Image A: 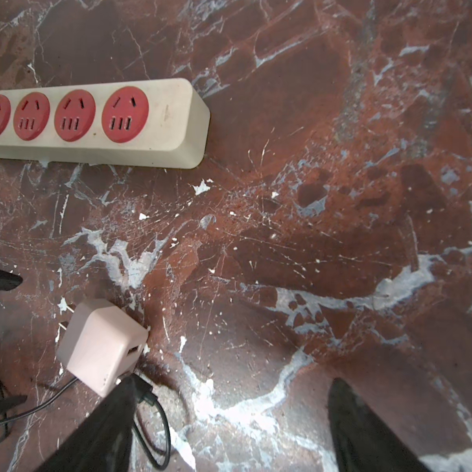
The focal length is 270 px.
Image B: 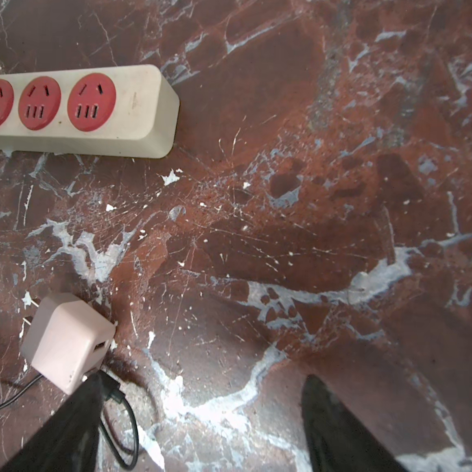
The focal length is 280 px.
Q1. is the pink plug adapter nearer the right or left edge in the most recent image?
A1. left

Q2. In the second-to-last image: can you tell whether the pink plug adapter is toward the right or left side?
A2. left

